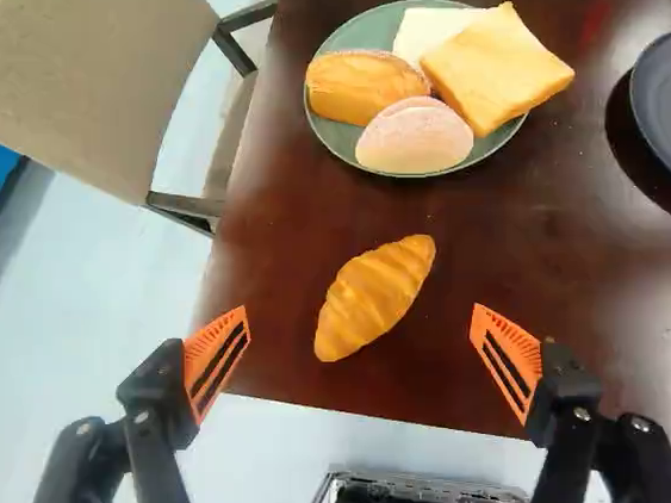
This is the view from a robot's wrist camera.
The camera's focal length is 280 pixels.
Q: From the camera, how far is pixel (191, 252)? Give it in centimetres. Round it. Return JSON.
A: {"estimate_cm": 120}
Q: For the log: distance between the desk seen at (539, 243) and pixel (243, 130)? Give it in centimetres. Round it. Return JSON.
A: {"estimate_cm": 36}
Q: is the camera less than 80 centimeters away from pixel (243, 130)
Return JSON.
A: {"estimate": true}
